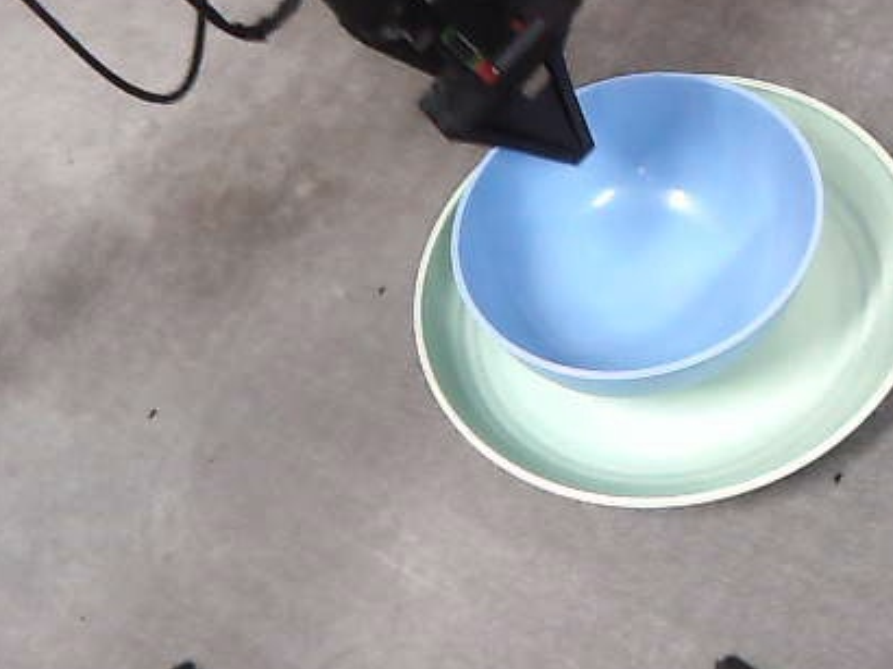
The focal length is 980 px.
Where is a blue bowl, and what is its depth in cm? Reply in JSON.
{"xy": [621, 269], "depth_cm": 42.7}
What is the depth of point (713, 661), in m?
0.351
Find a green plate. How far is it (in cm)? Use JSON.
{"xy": [724, 436], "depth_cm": 38.2}
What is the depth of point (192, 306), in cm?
48.4
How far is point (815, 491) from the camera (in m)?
0.368
